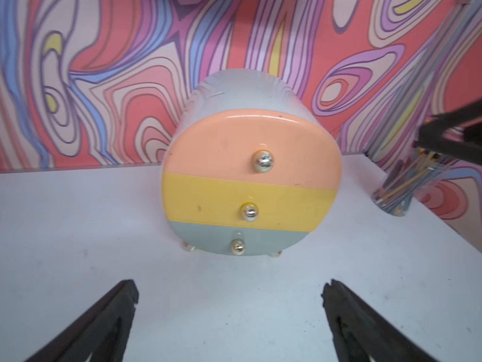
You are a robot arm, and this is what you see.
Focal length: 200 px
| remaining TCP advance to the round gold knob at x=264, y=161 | 11.2 centimeters. |
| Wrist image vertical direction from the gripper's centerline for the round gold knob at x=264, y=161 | Up. |
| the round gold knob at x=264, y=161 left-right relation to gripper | Right. |
